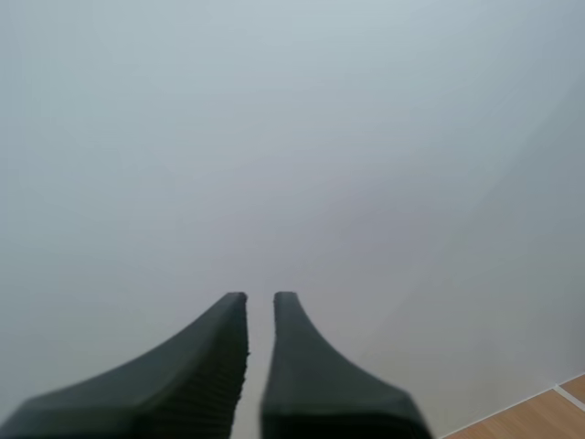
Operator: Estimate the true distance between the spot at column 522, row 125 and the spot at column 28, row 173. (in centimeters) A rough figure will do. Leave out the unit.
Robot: 55
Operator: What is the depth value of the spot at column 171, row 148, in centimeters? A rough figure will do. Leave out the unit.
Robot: 35
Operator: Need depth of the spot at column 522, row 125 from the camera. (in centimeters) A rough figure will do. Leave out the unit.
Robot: 45
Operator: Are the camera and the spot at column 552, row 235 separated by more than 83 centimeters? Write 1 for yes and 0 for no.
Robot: 0
